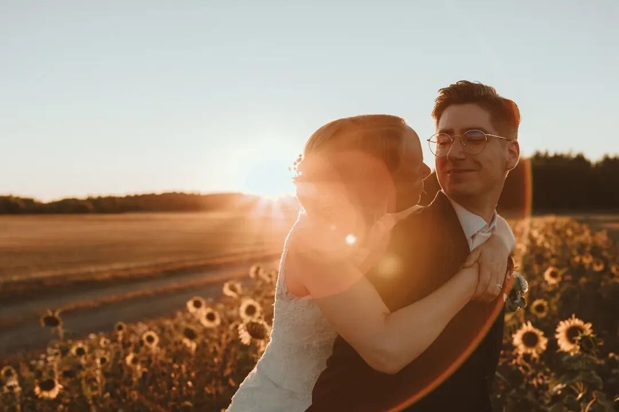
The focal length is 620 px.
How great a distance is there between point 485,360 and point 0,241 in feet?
109

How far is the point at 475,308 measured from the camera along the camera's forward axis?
93.6 inches

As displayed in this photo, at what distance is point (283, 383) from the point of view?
256cm

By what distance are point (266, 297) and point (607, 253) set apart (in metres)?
6.82

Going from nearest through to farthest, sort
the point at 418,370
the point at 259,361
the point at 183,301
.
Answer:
the point at 418,370 < the point at 259,361 < the point at 183,301

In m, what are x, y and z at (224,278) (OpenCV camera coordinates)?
(-2.46, 2.13, 17.98)

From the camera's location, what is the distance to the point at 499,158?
2.69 m

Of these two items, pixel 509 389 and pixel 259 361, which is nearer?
pixel 259 361

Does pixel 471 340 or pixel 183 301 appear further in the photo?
pixel 183 301

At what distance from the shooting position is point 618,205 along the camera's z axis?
66.8 metres

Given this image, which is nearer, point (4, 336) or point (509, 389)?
point (509, 389)

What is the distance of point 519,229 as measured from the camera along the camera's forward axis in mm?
24078

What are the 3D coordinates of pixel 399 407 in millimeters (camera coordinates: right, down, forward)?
(317, 709, 2170)

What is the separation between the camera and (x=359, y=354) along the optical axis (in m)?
2.09

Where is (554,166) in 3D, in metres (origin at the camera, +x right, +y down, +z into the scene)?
(27.64, -4.49, 69.75)

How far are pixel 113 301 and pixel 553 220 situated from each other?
19.8 metres

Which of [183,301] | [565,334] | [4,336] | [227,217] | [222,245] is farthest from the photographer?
[227,217]

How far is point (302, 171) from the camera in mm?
2273

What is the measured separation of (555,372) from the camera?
4875 millimetres

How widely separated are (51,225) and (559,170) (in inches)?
2047

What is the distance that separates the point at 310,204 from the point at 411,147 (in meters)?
0.43

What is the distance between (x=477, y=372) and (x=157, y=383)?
3891 mm

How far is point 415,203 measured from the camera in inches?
104
